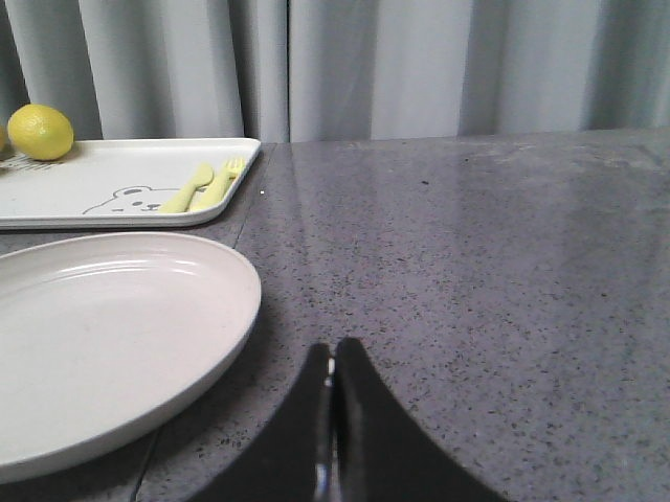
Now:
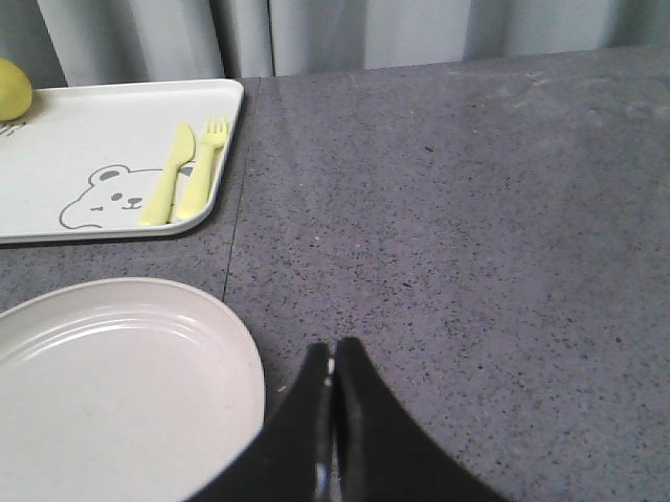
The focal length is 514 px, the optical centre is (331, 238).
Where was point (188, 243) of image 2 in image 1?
[199, 232]
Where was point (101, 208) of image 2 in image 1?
[121, 210]
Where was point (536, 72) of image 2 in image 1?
[522, 142]
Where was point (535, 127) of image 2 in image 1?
[522, 171]
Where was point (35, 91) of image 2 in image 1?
[75, 141]
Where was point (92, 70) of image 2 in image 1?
[128, 132]
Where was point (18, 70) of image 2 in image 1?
[65, 118]
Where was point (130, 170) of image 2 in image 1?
[151, 189]
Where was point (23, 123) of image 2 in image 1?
[60, 163]
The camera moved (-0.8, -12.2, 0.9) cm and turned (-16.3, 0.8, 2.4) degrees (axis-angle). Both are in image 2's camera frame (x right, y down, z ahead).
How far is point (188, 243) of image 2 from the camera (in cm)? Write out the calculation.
In image 1: (199, 232)
Lens distortion: small
Corrected for the turn = (199, 232) rotated by (16.3, -0.8, -2.4) degrees = (182, 87)
Disparity in y = 87 − 243 = -156 px
Pixels from centre = 87 − 238 = -151 px
Depth = (focal length × move down − pixels from centre × move ahead) / disparity = (514 × (-12.2) − (-151) × 0.9) / (-156) = (-6270.8 − (-135.9)) / (-156) = -6134.9 / (-156) = 39.3 cm
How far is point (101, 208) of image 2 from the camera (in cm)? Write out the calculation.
In image 1: (121, 210)
Lens distortion: small
Corrected for the turn = (121, 210) rotated by (16.3, -0.8, -2.4) degrees = (96, 66)
Disparity in y = 66 − 208 = -142 px
Pixels from centre = 66 − 238 = -172 px
Depth = (focal length × move down − pixels from centre × move ahead) / disparity = (514 × (-12.2) − (-172) × 0.9) / (-142) = (-6270.8 − (-154.8)) / (-142) = -6116 / (-142) = 43.1 cm
